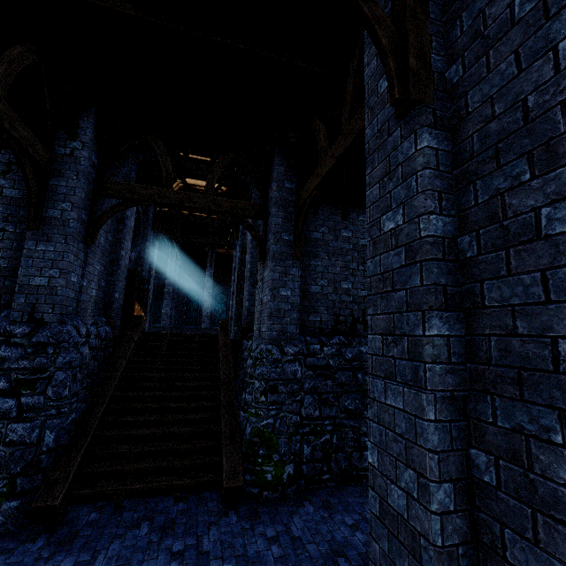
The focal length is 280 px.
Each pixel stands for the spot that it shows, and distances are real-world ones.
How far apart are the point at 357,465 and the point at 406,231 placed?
6441 mm

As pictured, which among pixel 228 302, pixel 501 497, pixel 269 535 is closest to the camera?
pixel 501 497

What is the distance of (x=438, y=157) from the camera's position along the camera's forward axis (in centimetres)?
228

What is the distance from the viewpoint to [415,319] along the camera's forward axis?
216cm

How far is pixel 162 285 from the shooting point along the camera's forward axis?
29000 mm

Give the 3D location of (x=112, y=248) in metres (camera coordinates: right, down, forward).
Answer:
(-5.84, -1.17, 9.71)

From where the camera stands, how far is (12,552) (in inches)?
166

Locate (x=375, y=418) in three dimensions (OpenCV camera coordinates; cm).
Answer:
(82, 121, 252)

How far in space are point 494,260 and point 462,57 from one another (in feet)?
5.69

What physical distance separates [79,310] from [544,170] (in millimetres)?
8355

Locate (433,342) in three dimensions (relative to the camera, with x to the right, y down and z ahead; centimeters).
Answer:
(107, 42, 201)

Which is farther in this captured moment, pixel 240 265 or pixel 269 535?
pixel 240 265

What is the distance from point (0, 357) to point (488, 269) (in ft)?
25.1

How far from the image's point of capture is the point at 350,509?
5582 mm

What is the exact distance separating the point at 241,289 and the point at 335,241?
574cm

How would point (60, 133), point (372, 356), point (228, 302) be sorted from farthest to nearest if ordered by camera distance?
point (228, 302) → point (60, 133) → point (372, 356)

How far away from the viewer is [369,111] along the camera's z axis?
3102 mm

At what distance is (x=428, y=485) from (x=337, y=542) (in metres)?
4.04

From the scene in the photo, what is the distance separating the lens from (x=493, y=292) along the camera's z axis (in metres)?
1.89

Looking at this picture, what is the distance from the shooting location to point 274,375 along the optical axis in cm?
655

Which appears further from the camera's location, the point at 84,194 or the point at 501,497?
the point at 84,194

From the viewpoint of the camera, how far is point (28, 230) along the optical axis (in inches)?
233

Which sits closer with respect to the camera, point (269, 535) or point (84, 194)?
point (269, 535)
